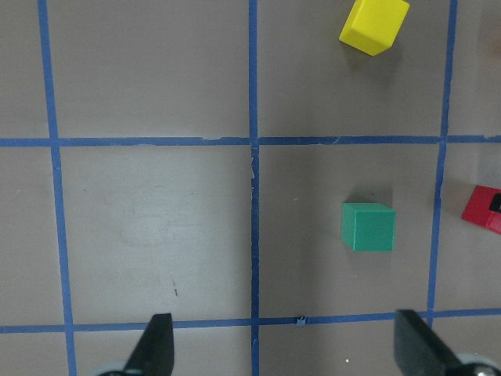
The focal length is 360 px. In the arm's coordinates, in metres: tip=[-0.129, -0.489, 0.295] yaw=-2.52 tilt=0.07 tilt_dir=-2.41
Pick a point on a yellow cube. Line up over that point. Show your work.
Yellow cube: pixel (374, 21)
Spot straight below the gripper: (247, 209)
Error right in the image: about 0.138 m
Error up in the image: about 0.210 m
Image right, in the arm's axes = (cos(yaw), sin(yaw)) = (cos(-2.52), sin(-2.52)) = (-0.813, -0.582)
Image up, in the arm's axes = (-sin(yaw), cos(yaw)) = (0.582, -0.813)
Move = error right * image right + error up * image up = 0.138 * (-0.813, -0.582) + 0.210 * (0.582, -0.813) = (0.010, -0.251) m
Target = tip + move = (-0.129, -0.489) + (0.010, -0.251) = (-0.119, -0.740) m
Length of the move = sqrt(0.010^2 + (-0.251)^2) = 0.251 m
Lined up before moving (within 0.02 m)? 0.251 >= 0.02, so no
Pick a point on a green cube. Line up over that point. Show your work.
Green cube: pixel (368, 226)
Spot straight below the gripper: (247, 209)
Error right in the image: about 0.138 m
Error up in the image: about -0.015 m
Image right, in the arm's axes = (cos(yaw), sin(yaw)) = (cos(-2.52), sin(-2.52)) = (-0.813, -0.582)
Image up, in the arm's axes = (-sin(yaw), cos(yaw)) = (0.582, -0.813)
Move = error right * image right + error up * image up = 0.138 * (-0.813, -0.582) + (-0.015) * (0.582, -0.813) = (-0.121, -0.068) m
Target = tip + move = (-0.129, -0.489) + (-0.121, -0.068) = (-0.250, -0.557) m
Length of the move = sqrt((-0.121)^2 + (-0.068)^2) = 0.139 m
Lined up before moving (within 0.02 m)? 0.139 >= 0.02, so no
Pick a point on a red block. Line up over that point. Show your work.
Red block: pixel (482, 211)
Spot straight below the gripper: (247, 209)
Error right in the image: about 0.289 m
Error up in the image: about -0.005 m
Image right, in the arm's axes = (cos(yaw), sin(yaw)) = (cos(-2.52), sin(-2.52)) = (-0.813, -0.582)
Image up, in the arm's axes = (-sin(yaw), cos(yaw)) = (0.582, -0.813)
Move = error right * image right + error up * image up = 0.289 * (-0.813, -0.582) + (-0.005) * (0.582, -0.813) = (-0.238, -0.164) m
Target = tip + move = (-0.129, -0.489) + (-0.238, -0.164) = (-0.367, -0.653) m
Length of the move = sqrt((-0.238)^2 + (-0.164)^2) = 0.289 m
Lined up before moving (within 0.02 m)? 0.289 >= 0.02, so no
